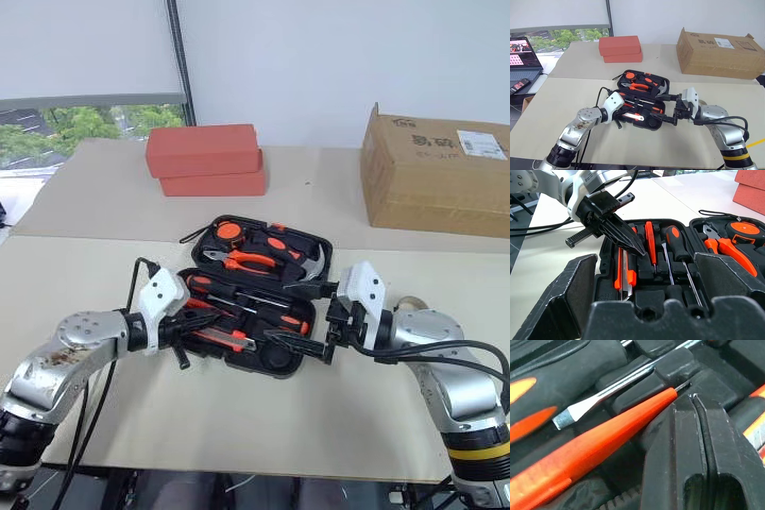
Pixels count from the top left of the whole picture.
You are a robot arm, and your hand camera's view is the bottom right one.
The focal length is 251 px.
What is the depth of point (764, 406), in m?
0.10
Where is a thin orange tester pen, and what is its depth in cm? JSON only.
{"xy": [566, 466], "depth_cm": 9.8}
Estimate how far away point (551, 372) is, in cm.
12.0
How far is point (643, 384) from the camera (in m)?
0.12
